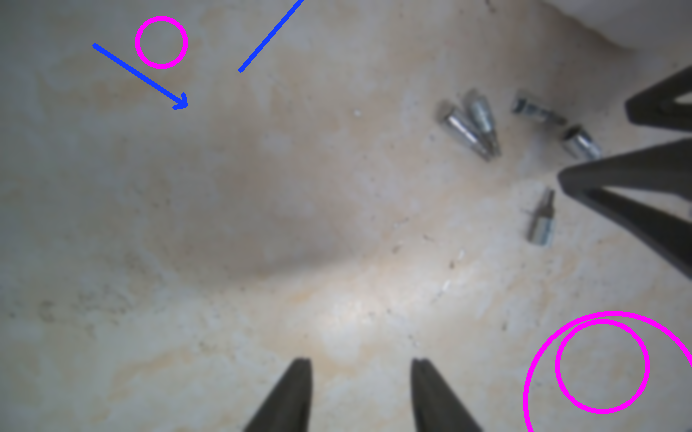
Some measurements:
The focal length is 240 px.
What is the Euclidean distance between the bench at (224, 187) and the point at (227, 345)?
Approximately 9.2 cm.
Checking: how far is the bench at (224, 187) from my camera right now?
Roughly 13.4 cm from the viewpoint.
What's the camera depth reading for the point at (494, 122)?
The camera is 13.6 cm from the point at (494, 122).
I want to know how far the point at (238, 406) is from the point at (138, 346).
Looks like 7.0 cm.
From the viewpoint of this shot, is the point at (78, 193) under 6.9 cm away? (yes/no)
No.
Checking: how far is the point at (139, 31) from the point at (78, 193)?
The distance is about 8.4 cm.
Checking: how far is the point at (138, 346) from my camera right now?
That's 14.5 cm.
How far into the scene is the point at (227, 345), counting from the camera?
About 15.0 cm.
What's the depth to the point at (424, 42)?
I'd estimate 13.1 cm.
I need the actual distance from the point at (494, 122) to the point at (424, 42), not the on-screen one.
Around 5.7 cm, point to point.
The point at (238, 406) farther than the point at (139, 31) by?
I'd say 4.1 cm.
